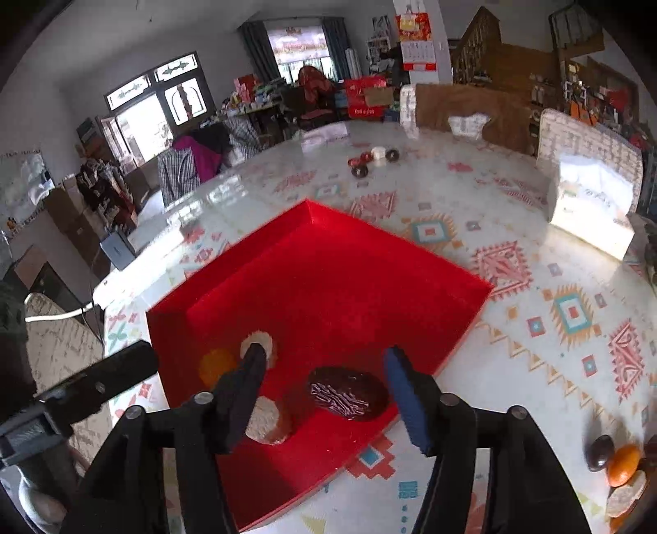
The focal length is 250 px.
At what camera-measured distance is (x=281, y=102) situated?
2.756 m

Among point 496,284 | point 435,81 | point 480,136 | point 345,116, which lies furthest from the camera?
point 345,116

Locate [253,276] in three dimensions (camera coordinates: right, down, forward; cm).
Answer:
(-7.8, -0.7, 26.6)

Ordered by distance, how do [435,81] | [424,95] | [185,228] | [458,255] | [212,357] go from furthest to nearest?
[435,81] > [424,95] > [185,228] > [458,255] > [212,357]

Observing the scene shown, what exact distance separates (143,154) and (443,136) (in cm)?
471.5

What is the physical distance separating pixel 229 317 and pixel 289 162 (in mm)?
427

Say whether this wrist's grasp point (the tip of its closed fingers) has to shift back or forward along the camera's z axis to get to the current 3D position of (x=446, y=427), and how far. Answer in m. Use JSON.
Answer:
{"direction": "back", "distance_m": 0.068}

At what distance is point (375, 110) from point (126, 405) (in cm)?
279.3

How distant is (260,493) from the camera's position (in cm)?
11.9

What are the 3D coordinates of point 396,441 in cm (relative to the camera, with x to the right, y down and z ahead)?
(4.6, 10.1, 13.4)

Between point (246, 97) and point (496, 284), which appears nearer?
point (496, 284)

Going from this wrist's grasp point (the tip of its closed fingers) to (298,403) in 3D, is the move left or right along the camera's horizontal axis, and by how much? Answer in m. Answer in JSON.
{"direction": "left", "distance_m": 0.019}

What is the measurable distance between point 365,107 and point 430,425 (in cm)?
284.0

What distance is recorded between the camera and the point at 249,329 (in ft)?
0.716

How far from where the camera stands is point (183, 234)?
15.04 inches

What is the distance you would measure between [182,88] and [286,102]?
2254 millimetres

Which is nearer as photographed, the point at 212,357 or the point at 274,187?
the point at 212,357

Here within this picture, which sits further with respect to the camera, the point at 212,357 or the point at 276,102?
the point at 276,102

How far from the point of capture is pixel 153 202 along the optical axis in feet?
9.529

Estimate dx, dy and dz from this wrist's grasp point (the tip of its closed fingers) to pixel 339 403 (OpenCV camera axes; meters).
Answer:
(0.008, 0.034, 0.007)

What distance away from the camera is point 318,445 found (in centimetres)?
13.9

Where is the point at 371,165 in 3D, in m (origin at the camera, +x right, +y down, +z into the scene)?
(0.086, -0.214, 0.418)

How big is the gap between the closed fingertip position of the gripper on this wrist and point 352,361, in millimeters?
56

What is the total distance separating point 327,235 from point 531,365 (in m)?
0.244

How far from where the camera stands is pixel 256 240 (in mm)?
279

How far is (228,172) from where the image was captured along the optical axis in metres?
0.604

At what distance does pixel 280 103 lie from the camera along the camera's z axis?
277.2 cm
